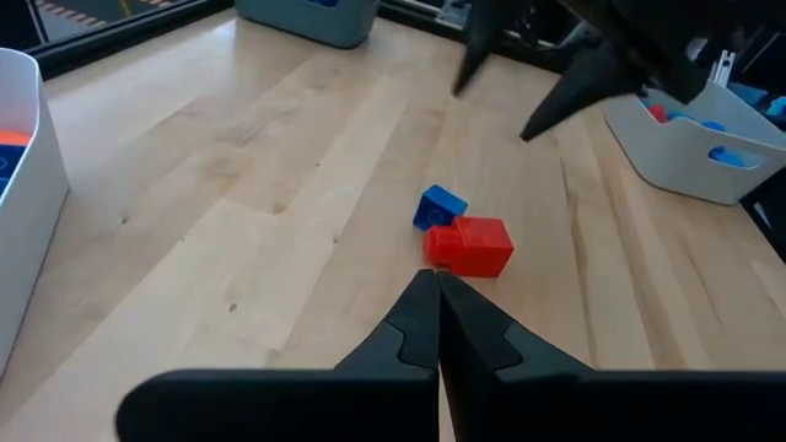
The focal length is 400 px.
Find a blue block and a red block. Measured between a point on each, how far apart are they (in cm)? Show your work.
Blue block: at (439, 208), depth ≈ 29.8 cm
Red block: at (470, 246), depth ≈ 27.0 cm
Difference in the image plane ≈ 3.3 cm
Depth difference = 29.8 - 27.0 = 2.8 cm
Distance = √(difference in the image plane² + depth difference²) = √(3.3² + 2.8²) = 4.3 cm
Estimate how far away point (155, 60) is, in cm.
41.2
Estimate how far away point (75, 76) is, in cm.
36.0
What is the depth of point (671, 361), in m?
0.275
